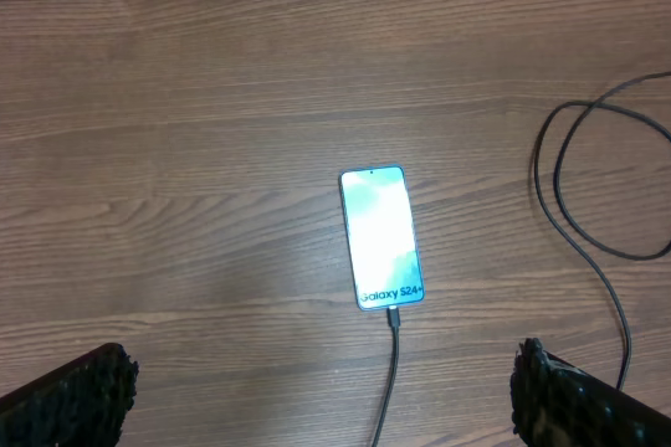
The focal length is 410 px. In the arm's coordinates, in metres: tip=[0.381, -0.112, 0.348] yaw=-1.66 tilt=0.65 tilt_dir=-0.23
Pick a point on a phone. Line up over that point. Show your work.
Phone: pixel (378, 212)
Going straight down, the gripper lands at: (291, 313)
Offset right in the picture ≈ 0.095 m
Offset up in the picture ≈ 0.113 m
Picture right, in the arm's axes = (cos(yaw), sin(yaw)) = (cos(-1.66), sin(-1.66)) = (-0.089, -0.996)
Picture up, in the arm's axes = (-sin(yaw), cos(yaw)) = (0.996, -0.089)
Move = offset right × picture right + offset up × picture up = 0.095 × (-0.089, -0.996) + 0.113 × (0.996, -0.089) = (0.104, -0.105) m
Target = tip + move = (0.381, -0.112) + (0.104, -0.105) = (0.485, -0.217) m
Distance to move = √(0.104² + (-0.105)²) = 0.148 m
Already lined up (within 0.02 m)? 0.148 ≥ 0.02, so no
